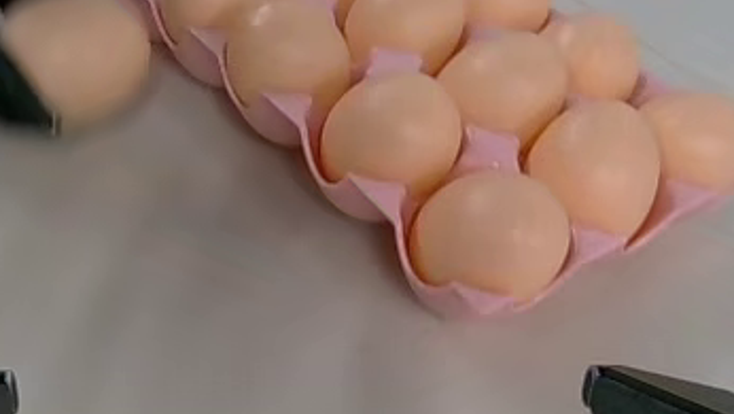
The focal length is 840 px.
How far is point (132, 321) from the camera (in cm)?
24.4
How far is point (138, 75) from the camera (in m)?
0.287
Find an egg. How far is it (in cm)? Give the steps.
Pixel: (491, 234)
Edges: (417, 217), (569, 246)
Apparent span = √((569 − 417)² + (246 − 217)²) = 155 px
Real span ≈ 4.2 cm
Distance = focal length × real span ÷ apparent span = 840 × 4.2 ÷ 155 = 22.8 cm
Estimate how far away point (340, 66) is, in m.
0.266
